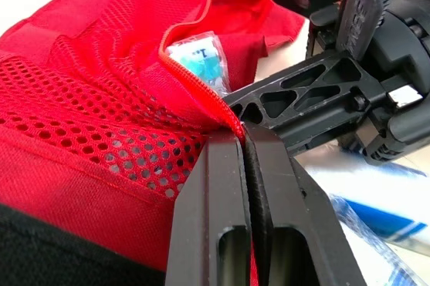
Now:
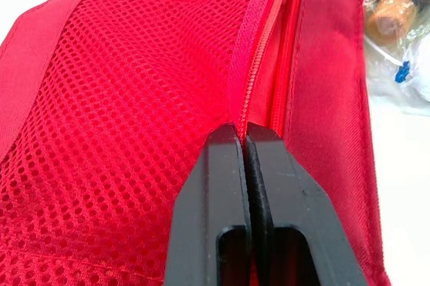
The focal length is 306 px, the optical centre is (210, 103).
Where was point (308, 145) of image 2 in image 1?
hidden
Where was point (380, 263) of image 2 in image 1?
out of view
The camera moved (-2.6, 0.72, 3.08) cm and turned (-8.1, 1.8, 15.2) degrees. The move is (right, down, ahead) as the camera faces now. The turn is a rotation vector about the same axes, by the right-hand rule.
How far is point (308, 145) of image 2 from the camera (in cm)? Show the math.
In image 1: hidden, so can't triangulate
Depth ≈ 11.2 cm
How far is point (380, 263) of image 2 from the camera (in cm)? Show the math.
In image 1: out of view, so can't triangulate
Depth ≈ 9.6 cm
